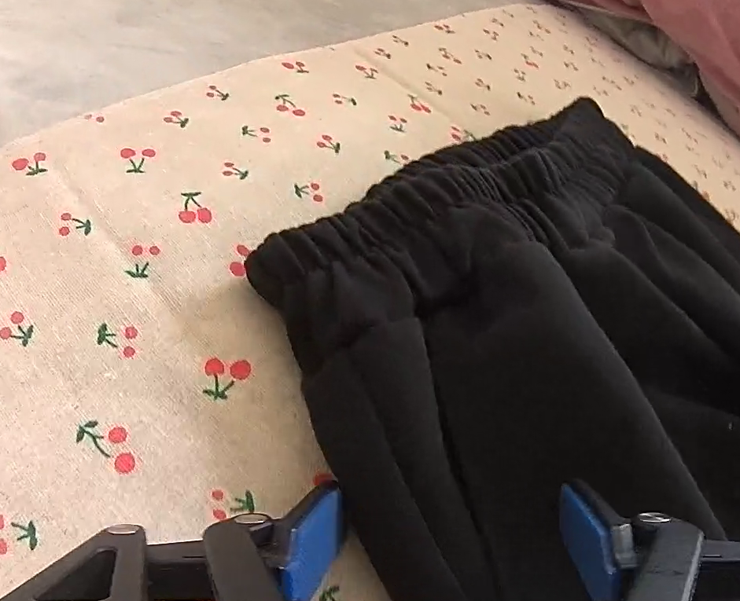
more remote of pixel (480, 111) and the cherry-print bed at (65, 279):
pixel (480, 111)
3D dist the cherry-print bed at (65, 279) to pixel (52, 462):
6.0cm
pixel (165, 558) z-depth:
9.0cm
